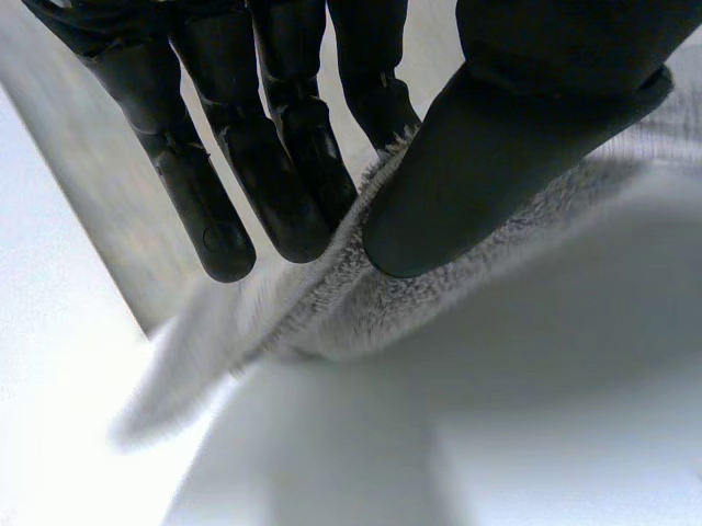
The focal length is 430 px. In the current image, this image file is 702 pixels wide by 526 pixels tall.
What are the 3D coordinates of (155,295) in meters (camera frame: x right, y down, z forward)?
(-0.294, 0.043, 0.642)

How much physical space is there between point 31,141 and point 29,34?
0.424ft

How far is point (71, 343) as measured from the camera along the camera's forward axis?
472 millimetres

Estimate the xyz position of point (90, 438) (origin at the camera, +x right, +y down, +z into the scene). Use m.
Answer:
(-0.256, 0.169, 0.418)

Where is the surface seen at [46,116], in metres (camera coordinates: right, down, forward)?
(-0.399, -0.196, 0.557)

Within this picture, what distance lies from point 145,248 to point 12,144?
19.6cm

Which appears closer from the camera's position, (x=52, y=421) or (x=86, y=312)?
(x=52, y=421)

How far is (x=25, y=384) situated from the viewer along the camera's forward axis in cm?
39.3

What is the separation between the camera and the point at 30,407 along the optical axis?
0.388 metres

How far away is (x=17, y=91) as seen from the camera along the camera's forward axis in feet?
1.785

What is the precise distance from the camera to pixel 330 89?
0.597m

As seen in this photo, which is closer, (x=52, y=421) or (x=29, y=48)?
(x=52, y=421)

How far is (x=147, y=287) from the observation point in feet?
2.088

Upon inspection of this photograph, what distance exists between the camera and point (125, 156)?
58.3 cm

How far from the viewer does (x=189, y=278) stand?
64.3 centimetres

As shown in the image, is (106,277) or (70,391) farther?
(106,277)

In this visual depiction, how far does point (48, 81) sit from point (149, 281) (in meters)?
0.288

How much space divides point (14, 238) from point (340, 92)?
43.1 centimetres

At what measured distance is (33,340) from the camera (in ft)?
1.388

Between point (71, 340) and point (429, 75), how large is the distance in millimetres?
568
